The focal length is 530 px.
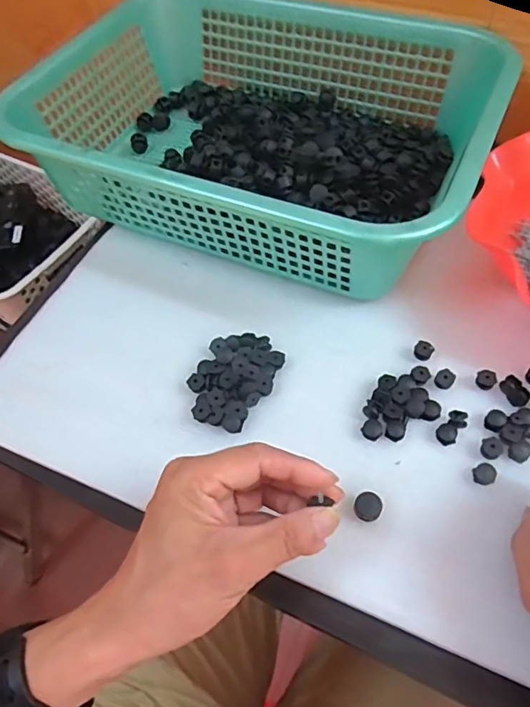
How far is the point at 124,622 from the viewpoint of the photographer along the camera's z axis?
0.243 m

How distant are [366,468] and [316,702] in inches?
10.01

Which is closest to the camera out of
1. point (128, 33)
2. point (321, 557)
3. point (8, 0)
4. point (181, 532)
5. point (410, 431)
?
point (181, 532)

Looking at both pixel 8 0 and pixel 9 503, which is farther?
pixel 9 503

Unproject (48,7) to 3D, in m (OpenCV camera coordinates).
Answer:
(-0.446, -0.712, 1.120)

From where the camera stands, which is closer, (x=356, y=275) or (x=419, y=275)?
(x=356, y=275)

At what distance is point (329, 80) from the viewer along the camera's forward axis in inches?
22.11

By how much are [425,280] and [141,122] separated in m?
0.351

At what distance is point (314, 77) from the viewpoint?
567 millimetres

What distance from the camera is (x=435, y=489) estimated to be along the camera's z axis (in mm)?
344

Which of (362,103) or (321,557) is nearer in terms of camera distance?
(321,557)

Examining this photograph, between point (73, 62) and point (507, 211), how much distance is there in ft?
1.365

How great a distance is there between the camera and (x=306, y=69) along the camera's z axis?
1.860 ft

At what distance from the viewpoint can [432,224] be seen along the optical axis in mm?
336

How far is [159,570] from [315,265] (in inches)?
9.91

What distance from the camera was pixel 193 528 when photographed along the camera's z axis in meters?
0.255

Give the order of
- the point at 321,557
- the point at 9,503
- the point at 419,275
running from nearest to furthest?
the point at 321,557 < the point at 419,275 < the point at 9,503

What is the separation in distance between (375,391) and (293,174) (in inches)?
8.62

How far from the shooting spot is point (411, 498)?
0.342 meters

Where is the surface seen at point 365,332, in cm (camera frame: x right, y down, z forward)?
(7.9, -1.7, 41.7)

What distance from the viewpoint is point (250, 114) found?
1.773 feet

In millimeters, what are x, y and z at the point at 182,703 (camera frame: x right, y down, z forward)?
(-67, 285, 421)

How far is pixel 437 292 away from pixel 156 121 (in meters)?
0.355
